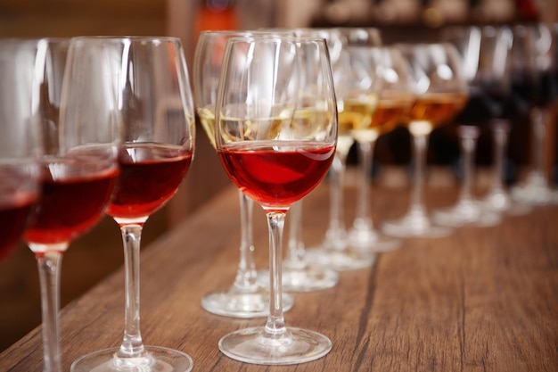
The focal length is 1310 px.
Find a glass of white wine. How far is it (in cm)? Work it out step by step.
Position in the image: (423, 119)
Edges: (413, 235), (439, 43)
Apparent size = √((439 - 413)² + (235 - 43)²) = 194 px
Real size ≈ 19.6 cm
Distance from the camera = focal length · real size / apparent size = 1310 · 19.6 / 194 = 132.4 cm
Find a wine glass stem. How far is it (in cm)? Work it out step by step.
Position in the image: (131, 292)
Edges: (131, 224), (131, 356)
Apparent size = 356 - 224 = 132 px
Real size ≈ 8.2 cm
Distance from the camera = focal length · real size / apparent size = 1310 · 8.2 / 132 = 81.4 cm
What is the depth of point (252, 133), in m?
0.847
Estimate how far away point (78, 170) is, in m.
0.722
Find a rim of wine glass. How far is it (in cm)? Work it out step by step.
Position in the image: (128, 37)
Edges: (71, 37), (180, 39)
Apparent size = √((180 - 71)² + (39 - 37)²) = 109 px
Real size ≈ 6.7 cm
Distance from the camera = focal length · real size / apparent size = 1310 · 6.7 / 109 = 80.5 cm
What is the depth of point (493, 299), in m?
0.978
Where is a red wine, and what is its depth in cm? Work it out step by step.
Position in the image: (276, 169)
Edges: (225, 169), (328, 169)
Apparent size = 328 - 225 = 103 px
Real size ≈ 6.6 cm
Distance from the camera = focal length · real size / apparent size = 1310 · 6.6 / 103 = 83.9 cm
